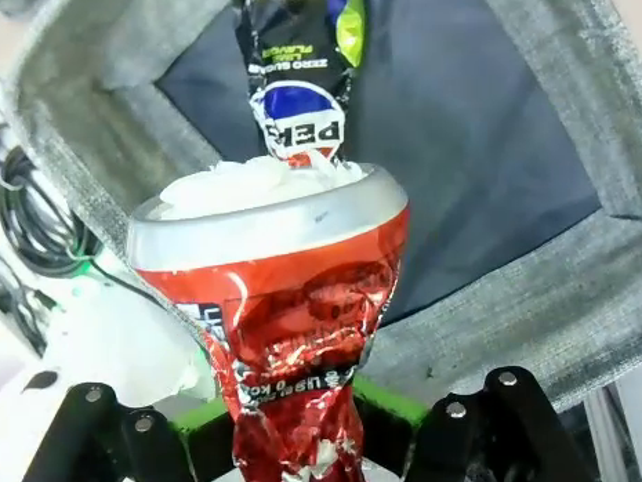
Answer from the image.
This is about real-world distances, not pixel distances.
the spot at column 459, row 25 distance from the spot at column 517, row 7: 1 inch
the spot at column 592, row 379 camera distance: 9 inches
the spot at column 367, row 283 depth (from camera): 4 inches
